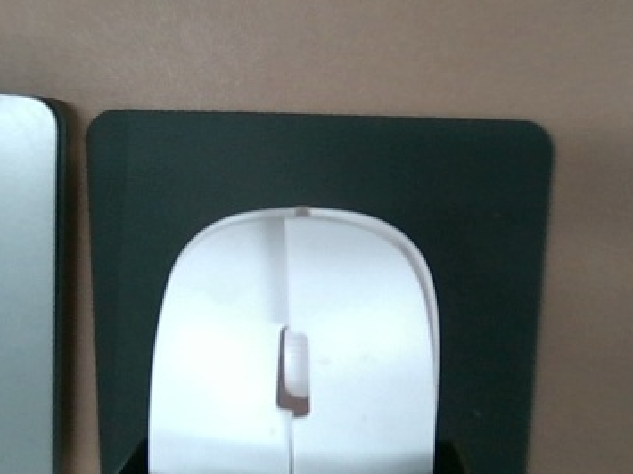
[request] Tell me the distance from the camera to pixel (369,426). Report lengths in cm. Reply in plain English.
[reply] Pixel (369,426) appears at a camera distance of 13.2 centimetres.
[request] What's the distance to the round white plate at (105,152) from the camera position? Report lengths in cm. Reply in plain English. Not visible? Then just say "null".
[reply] null
[request] Please report the distance between the lens and the mouse at (293,426). Report lengths in cm. Reply in plain English. Not visible? Then just say "null".
[reply] The z-distance from the camera to the mouse at (293,426) is 13.1 centimetres.
